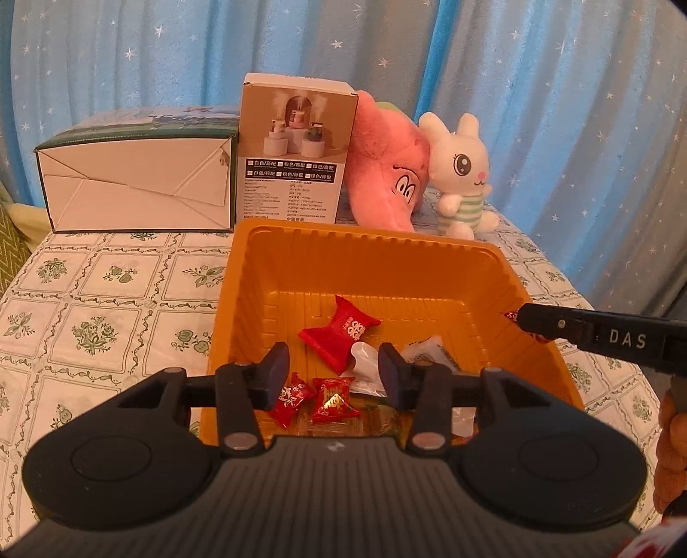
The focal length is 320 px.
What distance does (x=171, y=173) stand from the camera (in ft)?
1.052

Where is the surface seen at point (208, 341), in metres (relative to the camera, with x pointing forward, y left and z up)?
(0.255, 0.109, -0.060)

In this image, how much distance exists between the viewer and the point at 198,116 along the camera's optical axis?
372 mm

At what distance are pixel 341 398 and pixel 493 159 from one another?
671mm

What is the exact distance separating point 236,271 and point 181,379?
151 mm

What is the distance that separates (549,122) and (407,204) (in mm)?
513

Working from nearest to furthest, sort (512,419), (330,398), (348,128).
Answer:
(512,419) < (330,398) < (348,128)

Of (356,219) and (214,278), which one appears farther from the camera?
(356,219)

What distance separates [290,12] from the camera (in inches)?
18.43

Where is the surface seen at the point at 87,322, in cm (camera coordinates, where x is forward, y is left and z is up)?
(23.4, 23.5, -4.8)

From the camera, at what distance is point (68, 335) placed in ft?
0.708

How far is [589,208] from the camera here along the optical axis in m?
0.631

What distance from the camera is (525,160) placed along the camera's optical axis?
2.106ft

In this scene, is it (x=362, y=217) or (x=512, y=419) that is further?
(x=362, y=217)

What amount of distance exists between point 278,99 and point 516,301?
32.8 cm

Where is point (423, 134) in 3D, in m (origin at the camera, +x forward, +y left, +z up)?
(0.403, -0.122, 0.190)

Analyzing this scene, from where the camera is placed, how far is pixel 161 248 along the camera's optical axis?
0.338 m

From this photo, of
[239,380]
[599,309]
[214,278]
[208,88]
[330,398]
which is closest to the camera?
[239,380]

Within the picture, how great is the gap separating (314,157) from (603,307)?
1157mm

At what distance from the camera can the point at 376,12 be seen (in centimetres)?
43.6

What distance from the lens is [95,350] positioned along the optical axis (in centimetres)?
21.6

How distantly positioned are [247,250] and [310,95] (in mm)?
197

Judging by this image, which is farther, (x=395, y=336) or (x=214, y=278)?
(x=214, y=278)
